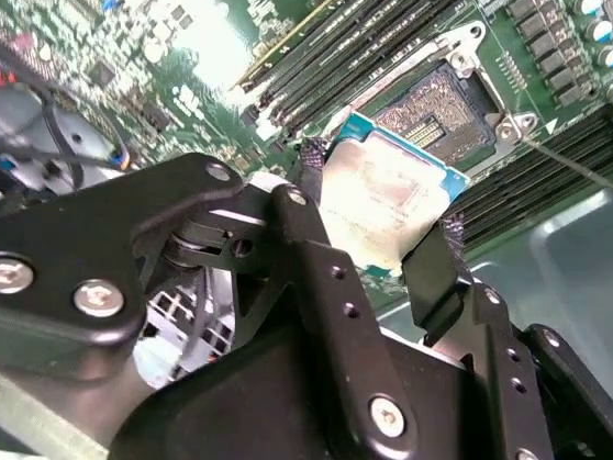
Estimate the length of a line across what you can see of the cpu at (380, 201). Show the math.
Actual size ≈ 4.3 cm
Edge pixels: (321, 166), (427, 230)
Size in pixels = sqrt((427 - 321)^2 + (230 - 166)^2) = 124 px
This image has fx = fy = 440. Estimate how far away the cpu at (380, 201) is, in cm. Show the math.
Depth = focal length * actual size / size in pixels = 440 * 4.3 / 124 = 15.3 cm
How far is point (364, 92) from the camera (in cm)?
22.3
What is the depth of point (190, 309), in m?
0.25
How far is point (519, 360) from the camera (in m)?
0.09
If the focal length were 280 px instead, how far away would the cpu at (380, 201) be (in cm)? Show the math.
Depth = focal length * actual size / size in pixels = 280 * 4.3 / 124 = 9.7 cm
